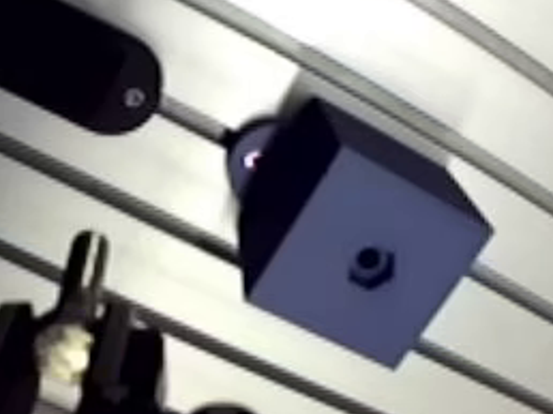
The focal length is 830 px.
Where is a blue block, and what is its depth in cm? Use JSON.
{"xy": [365, 232], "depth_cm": 31.3}
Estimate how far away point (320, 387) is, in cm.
43.8
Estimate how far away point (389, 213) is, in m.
0.31
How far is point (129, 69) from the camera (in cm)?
34.5
